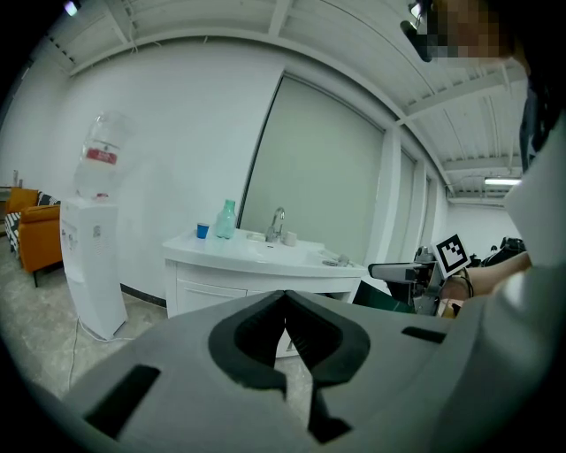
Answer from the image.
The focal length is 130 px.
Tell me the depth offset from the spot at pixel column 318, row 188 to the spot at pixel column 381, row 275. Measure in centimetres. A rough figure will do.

-104 centimeters.

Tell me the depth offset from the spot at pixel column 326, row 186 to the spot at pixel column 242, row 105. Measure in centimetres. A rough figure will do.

-42 centimeters.

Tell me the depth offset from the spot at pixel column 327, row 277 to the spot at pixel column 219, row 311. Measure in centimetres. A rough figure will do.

-55 centimeters.

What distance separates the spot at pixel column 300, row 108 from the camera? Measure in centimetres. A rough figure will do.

111 centimeters.

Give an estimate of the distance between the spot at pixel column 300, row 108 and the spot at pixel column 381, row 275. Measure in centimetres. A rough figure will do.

158 centimeters.

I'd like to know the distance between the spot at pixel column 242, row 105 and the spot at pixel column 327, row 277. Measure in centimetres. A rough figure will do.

136 centimeters.

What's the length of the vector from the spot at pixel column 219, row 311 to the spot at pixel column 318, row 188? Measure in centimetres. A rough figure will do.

130 centimeters.

